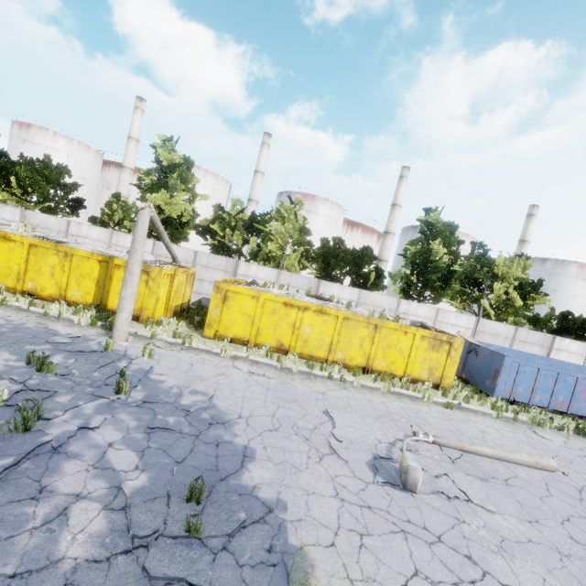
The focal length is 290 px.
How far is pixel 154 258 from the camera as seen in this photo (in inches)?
555

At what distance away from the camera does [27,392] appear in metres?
6.23

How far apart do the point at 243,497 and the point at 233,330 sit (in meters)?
8.75

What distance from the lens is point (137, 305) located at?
12992mm

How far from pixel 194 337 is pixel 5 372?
19.6ft

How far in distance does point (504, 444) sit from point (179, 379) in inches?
409

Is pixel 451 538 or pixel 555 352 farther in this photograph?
pixel 555 352

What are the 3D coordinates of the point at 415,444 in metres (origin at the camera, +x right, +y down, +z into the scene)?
(3.31, 4.10, 7.93)

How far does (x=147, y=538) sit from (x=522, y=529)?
6.69 m

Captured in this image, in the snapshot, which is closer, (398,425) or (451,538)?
(451,538)

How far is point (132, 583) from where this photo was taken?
326cm

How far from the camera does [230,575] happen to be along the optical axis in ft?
11.8

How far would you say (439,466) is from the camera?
7.18m

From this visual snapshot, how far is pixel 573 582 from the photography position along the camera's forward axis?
184 inches

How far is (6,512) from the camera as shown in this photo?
3.70 metres

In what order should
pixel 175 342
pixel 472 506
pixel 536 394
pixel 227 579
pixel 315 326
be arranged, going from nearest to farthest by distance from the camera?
pixel 227 579
pixel 472 506
pixel 175 342
pixel 315 326
pixel 536 394

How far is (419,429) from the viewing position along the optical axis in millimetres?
8883

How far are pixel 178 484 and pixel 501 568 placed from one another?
531 centimetres

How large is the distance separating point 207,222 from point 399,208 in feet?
120

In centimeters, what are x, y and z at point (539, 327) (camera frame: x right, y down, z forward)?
(2308, 321, 2741)

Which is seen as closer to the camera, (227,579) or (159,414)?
(227,579)

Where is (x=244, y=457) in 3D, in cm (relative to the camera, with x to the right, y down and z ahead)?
(-95, 326, 581)

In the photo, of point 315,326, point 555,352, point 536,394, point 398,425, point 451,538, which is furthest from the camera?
point 555,352
